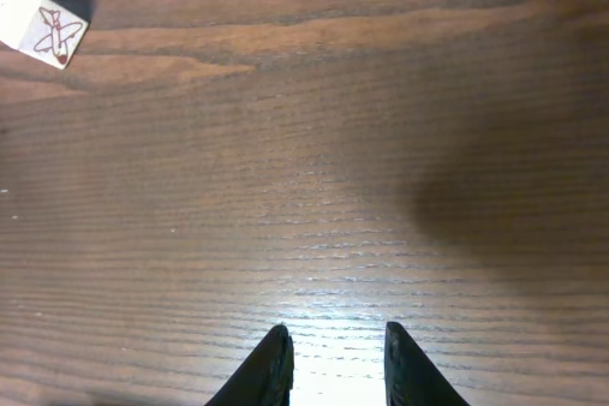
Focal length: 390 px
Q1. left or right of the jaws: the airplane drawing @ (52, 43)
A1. left

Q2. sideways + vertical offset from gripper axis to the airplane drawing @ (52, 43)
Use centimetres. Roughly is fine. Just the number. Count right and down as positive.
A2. [-15, -7]

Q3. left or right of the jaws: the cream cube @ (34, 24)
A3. left

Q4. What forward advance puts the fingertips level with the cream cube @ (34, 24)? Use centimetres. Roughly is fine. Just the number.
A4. 14

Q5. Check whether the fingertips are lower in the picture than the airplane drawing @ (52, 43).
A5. yes

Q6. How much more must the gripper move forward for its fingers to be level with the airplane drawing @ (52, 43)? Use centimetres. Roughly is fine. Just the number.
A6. 15

